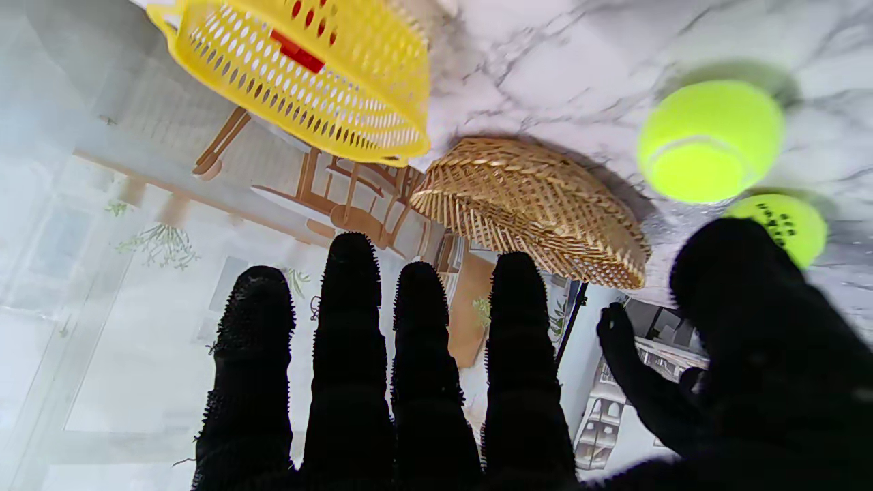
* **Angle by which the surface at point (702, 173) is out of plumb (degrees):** 63
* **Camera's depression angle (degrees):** 7
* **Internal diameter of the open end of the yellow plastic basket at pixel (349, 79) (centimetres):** 16.4
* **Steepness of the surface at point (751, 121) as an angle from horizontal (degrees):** 80
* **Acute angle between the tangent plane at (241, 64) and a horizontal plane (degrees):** 74
